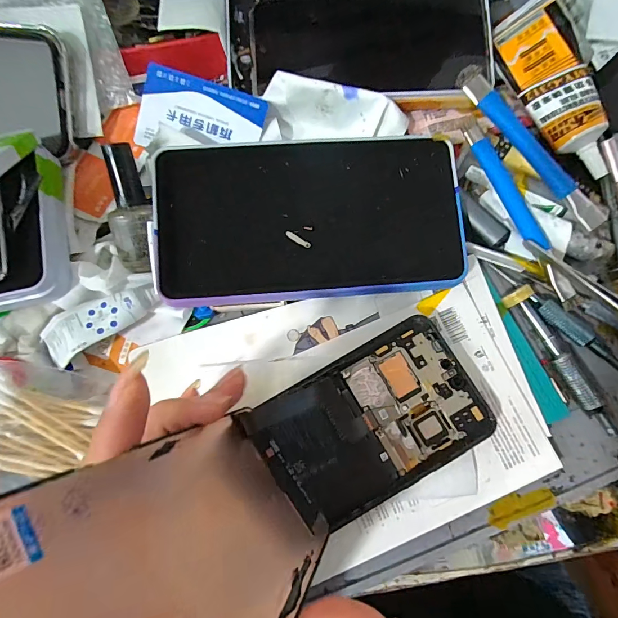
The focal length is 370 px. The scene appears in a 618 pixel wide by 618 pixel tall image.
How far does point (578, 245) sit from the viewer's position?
0.805 ft

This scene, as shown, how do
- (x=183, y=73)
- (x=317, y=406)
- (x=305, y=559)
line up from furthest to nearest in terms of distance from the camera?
1. (x=183, y=73)
2. (x=317, y=406)
3. (x=305, y=559)

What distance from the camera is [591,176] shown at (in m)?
0.251

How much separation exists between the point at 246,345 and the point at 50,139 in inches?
7.56

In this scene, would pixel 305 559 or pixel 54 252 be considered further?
pixel 54 252

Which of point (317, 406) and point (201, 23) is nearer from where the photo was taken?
point (317, 406)

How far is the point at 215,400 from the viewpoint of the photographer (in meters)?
0.160

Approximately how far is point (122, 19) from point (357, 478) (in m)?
0.351

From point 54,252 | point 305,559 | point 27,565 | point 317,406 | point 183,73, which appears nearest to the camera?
point 27,565

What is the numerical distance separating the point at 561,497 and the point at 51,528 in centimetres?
25.4

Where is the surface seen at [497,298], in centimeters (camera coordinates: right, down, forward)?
(12.3, -0.7, 24.4)

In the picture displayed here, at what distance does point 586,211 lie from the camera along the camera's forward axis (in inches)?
9.46

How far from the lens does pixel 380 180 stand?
0.242 metres

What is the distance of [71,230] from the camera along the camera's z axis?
0.814 feet

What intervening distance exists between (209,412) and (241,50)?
25.1 cm

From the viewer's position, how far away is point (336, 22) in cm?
29.6

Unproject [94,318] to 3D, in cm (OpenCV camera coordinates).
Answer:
(-13.1, 0.6, 22.9)

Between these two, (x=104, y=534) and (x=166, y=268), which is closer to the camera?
(x=104, y=534)

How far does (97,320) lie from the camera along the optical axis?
0.229 metres

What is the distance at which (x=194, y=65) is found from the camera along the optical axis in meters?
0.256

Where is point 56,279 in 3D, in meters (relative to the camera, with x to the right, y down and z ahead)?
(-0.152, -0.018, 0.226)

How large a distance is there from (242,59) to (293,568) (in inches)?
11.96

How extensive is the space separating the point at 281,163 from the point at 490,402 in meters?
0.197
